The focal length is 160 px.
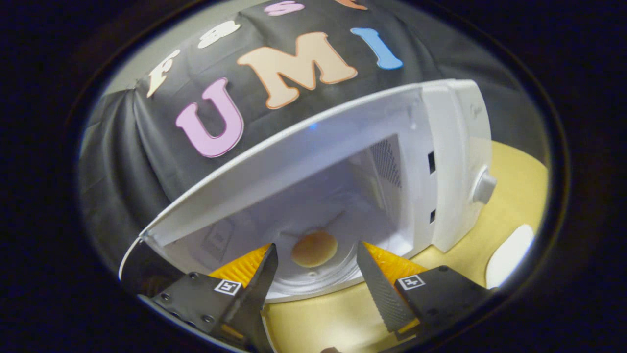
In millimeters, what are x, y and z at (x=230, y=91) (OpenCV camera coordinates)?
(-302, -366, 420)

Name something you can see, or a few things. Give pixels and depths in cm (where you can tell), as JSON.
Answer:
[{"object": "control knob", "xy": [484, 186]}, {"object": "glass turntable", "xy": [318, 279]}, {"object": "round tan doughnut", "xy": [314, 249], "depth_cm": 25.3}, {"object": "white plate", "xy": [510, 255]}, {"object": "white microwave oven", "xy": [455, 162]}]

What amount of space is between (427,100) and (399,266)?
5.68 inches

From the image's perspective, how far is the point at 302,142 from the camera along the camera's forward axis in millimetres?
93

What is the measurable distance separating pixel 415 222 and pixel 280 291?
0.232 metres

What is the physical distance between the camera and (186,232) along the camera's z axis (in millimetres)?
110

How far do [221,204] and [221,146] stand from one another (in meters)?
0.527

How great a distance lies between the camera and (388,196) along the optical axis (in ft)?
0.611

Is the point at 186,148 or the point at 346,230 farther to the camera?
the point at 186,148

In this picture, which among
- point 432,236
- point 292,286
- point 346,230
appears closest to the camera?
point 432,236

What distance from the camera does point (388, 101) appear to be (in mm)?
86

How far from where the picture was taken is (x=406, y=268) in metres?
0.079

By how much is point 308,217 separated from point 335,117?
0.299m

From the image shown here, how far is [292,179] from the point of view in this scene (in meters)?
0.102

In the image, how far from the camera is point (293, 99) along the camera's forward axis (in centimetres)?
47.2

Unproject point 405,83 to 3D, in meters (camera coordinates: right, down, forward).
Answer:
(0.400, -0.483, 0.462)

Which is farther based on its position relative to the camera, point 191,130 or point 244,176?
point 191,130

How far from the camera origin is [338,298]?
0.611 feet
